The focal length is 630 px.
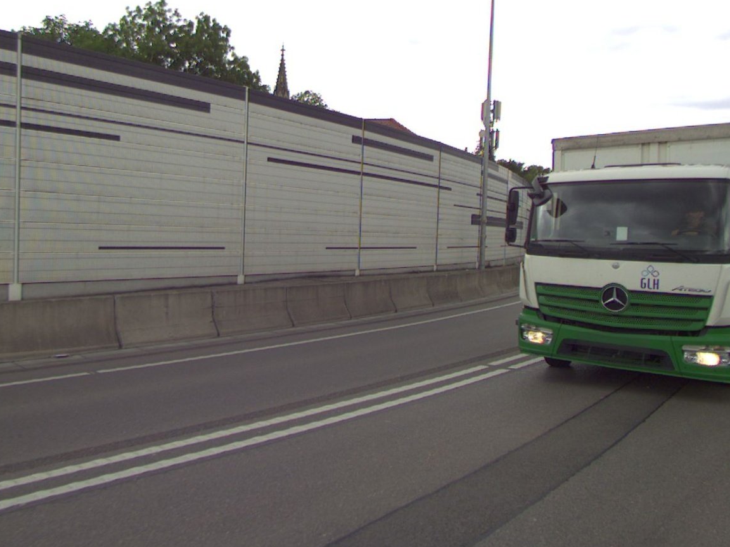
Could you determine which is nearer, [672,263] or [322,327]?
[672,263]

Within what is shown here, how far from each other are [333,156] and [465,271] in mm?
6309

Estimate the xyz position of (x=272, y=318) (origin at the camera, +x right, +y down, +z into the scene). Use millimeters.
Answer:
(-1863, 871, 12445)

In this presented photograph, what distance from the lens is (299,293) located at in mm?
13270

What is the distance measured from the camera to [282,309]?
504 inches

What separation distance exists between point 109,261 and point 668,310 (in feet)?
28.8

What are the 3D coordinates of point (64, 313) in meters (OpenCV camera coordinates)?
(-4.58, 0.61, 9.07)

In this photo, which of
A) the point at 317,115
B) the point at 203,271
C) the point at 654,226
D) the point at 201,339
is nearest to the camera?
the point at 654,226

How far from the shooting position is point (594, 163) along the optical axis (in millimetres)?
9103

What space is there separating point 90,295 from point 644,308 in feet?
25.8

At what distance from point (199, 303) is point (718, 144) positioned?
8.02 metres

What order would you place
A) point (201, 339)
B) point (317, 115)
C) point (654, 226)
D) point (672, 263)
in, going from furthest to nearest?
point (317, 115), point (201, 339), point (654, 226), point (672, 263)

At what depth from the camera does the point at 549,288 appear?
26.4 ft

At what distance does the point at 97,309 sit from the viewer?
9529 millimetres

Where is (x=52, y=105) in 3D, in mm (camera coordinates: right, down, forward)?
(-5315, -2764, 9987)

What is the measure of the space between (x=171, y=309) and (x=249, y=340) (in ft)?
4.81

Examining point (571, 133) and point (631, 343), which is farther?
point (571, 133)

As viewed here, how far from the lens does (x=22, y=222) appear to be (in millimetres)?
9752

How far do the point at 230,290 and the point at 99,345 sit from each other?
2.90 meters

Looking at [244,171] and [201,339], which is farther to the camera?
[244,171]

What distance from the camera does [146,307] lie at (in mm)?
10223

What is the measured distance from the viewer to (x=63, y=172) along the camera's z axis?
33.6 ft

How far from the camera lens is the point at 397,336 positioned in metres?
11.6
